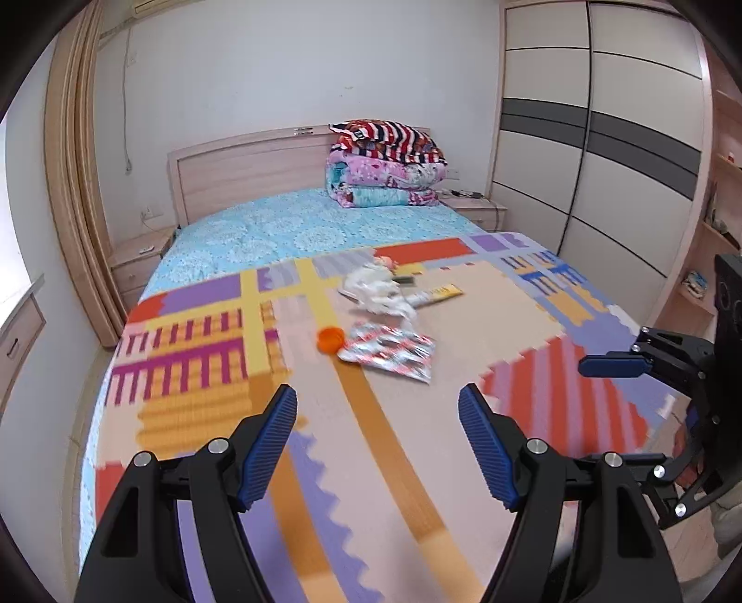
Operator: Give me the direct distance from the yellow-ended tube at (438, 295) to the patterned mat at (464, 325).
A) 9 cm B) 6 cm
Robot: B
Operator: For my lab report, what is the width of the orange cap at (330, 337)?
A) 12 cm B) 5 cm C) 8 cm D) 3 cm
Robot: D
